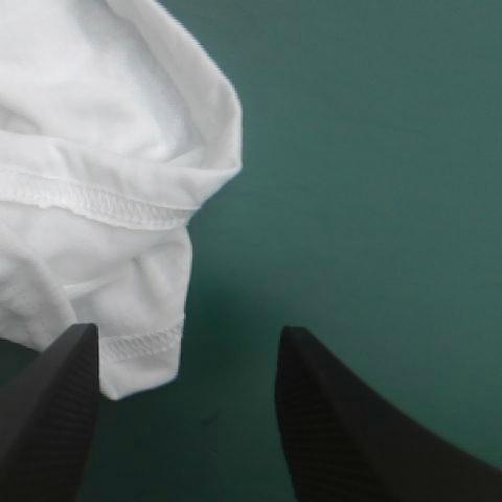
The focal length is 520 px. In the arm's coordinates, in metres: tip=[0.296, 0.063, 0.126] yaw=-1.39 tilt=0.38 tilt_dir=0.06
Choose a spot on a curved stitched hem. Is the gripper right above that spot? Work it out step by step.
Curved stitched hem: at (115, 349)
Where the gripper would land: (180, 331)
Offset right in the picture ≈ -0.019 m
Offset up in the picture ≈ -0.006 m
Picture right, in the arm's axes = (cos(yaw), sin(yaw)) = (cos(-1.39), sin(-1.39)) = (0.180, -0.984)
Picture up, in the arm's axes = (-sin(yaw), cos(yaw)) = (0.984, 0.180)
Move = offset right × picture right + offset up × picture up = -0.019 × (0.180, -0.984) + (-0.006) × (0.984, 0.180) = (-0.009, 0.018) m
New position = tip + move = (0.296, 0.063) + (-0.009, 0.018) = (0.287, 0.081) m
Length of the move = √((-0.009)² + 0.018²) = 0.02012 m
Lined up (within 0.02 m)? 0.02012 ≥ 0.02, so no
